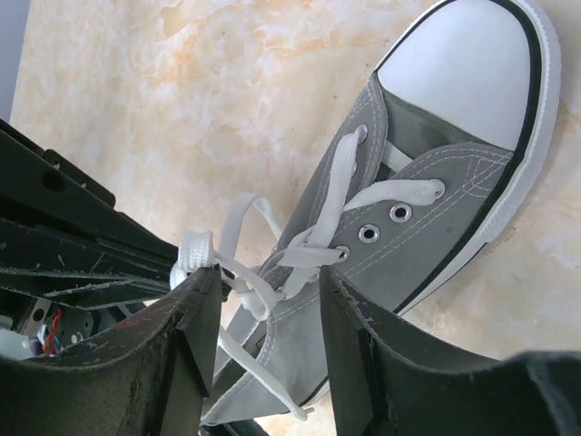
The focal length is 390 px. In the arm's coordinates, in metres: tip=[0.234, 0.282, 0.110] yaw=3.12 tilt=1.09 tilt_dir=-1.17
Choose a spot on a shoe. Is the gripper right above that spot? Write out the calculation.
Shoe: pixel (426, 174)
Going straight down, the gripper lands at: (309, 271)
Offset right in the picture: about 0.045 m
Offset up in the picture: about 0.040 m
Picture right, in the arm's axes = (cos(yaw), sin(yaw)) = (cos(3.12), sin(3.12)) = (-1.000, 0.022)
Picture up, in the arm's axes = (-sin(yaw), cos(yaw)) = (-0.022, -1.000)
Move = offset right * picture right + offset up * picture up = 0.045 * (-1.000, 0.022) + 0.040 * (-0.022, -1.000) = (-0.046, -0.039) m
New position = tip + move = (0.234, 0.282) + (-0.046, -0.039) = (0.188, 0.243) m
Distance to move = sqrt((-0.046)^2 + (-0.039)^2) = 0.060 m
Lined up (within 0.02 m)? 0.060 >= 0.02, so no
